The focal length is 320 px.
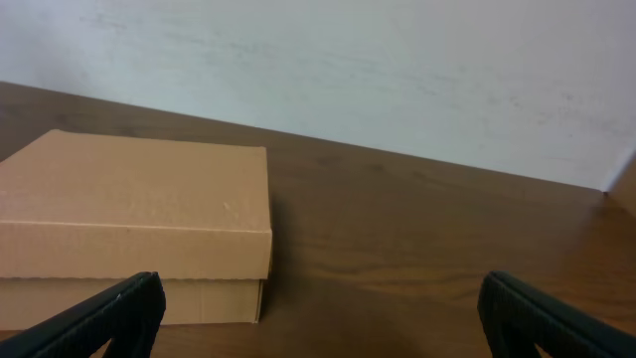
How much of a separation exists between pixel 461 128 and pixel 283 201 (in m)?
0.38

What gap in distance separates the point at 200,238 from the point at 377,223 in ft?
0.86

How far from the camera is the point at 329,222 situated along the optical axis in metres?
0.40

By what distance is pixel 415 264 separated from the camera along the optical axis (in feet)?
1.18

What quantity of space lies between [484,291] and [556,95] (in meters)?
0.62

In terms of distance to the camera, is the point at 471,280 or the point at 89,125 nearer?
the point at 471,280

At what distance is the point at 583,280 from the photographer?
1.260 feet

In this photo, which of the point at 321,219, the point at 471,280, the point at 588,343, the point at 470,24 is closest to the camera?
the point at 588,343

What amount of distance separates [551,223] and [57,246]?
1.964ft

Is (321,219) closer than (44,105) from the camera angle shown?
Yes

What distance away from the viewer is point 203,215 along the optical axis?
0.21m

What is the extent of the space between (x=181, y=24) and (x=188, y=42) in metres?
0.03

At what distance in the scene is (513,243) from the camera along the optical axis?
1.401ft

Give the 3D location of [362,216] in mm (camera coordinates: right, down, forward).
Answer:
(62, 51, 423)

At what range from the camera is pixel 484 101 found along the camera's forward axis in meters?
0.57

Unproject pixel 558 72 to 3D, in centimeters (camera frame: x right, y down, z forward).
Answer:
(40.9, -17.7, 53.6)

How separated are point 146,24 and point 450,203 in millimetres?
581

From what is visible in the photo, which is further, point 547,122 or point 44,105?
point 547,122

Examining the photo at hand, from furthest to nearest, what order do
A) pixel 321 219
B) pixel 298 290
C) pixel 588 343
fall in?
pixel 321 219
pixel 298 290
pixel 588 343

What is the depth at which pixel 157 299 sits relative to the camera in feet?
0.29

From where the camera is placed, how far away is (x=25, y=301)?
21.2cm

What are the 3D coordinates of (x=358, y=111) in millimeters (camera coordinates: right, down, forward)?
(79, -121, 594)

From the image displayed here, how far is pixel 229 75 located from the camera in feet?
1.89
